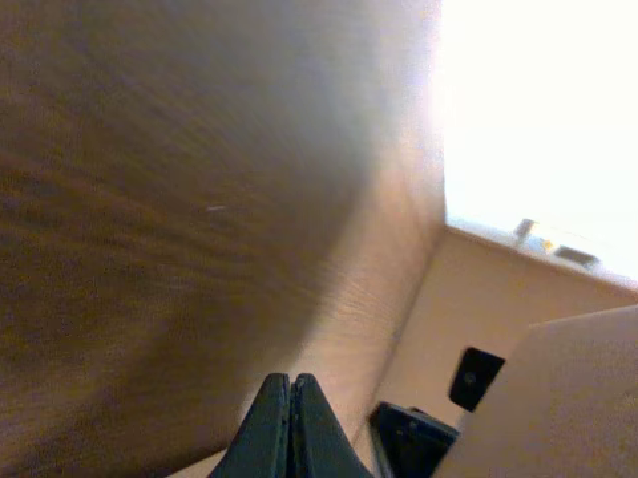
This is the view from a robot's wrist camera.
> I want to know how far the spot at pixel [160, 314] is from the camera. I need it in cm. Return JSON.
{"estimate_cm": 14.9}
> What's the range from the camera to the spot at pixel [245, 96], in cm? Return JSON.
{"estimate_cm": 15.1}
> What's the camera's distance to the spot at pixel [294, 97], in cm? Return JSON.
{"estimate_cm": 18.1}
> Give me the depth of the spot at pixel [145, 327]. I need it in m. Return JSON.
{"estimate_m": 0.145}
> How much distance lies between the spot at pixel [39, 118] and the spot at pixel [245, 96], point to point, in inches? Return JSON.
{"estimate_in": 2.9}
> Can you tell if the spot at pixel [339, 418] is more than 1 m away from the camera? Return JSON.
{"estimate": false}
